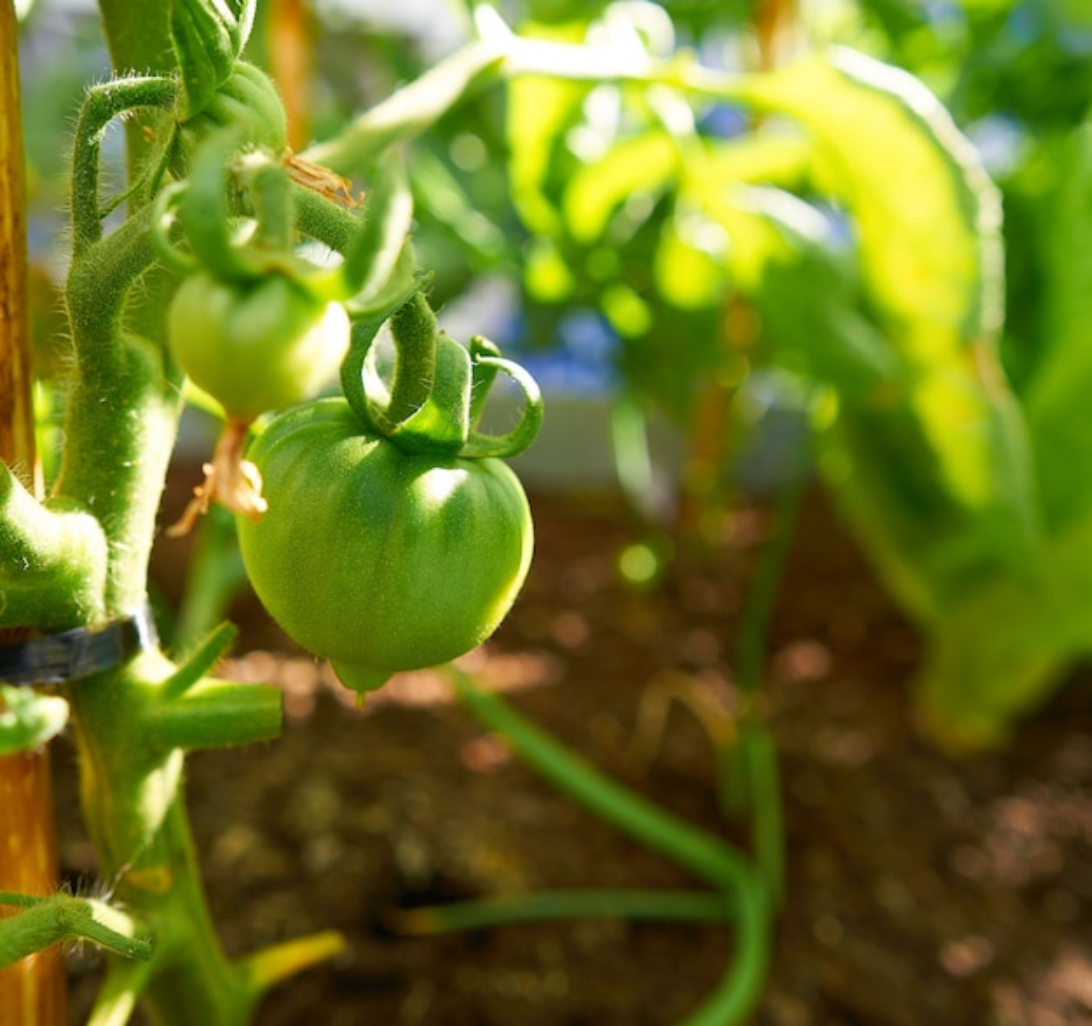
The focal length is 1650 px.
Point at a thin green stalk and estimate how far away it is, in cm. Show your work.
Position in the image: (655, 838)
Opposite edges: (449, 667), (766, 964)
Span in the image = √((766 - 449)² + (964 - 667)²) = 434 px
True span ≈ 11.1 cm
Depth = focal length · true span / span in the image = 1650 · 11.1 / 434 = 42.2 cm
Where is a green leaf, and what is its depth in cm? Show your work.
Position in the image: (927, 323)
Opposite edges: (869, 61), (969, 585)
Span in the image = √((969 - 869)² + (585 - 61)²) = 533 px
True span ≈ 14.8 cm
Depth = focal length · true span / span in the image = 1650 · 14.8 / 533 = 45.8 cm
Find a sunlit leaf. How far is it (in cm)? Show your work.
Position in the image: (902, 194)
Opposite edges: (825, 58), (979, 334)
Span in the image = √((979 - 825)² + (334 - 58)²) = 316 px
True span ≈ 8.2 cm
Depth = focal length · true span / span in the image = 1650 · 8.2 / 316 = 42.8 cm
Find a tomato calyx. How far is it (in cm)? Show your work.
Position in the image: (433, 386)
Opposite edges: (351, 346), (534, 437)
Span in the image = √((534 - 351)² + (437 - 346)²) = 204 px
True span ≈ 3.0 cm
Depth = focal length · true span / span in the image = 1650 · 3.0 / 204 = 24.3 cm
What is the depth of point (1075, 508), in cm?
49.8
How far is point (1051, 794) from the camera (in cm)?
52.8
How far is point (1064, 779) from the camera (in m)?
0.54
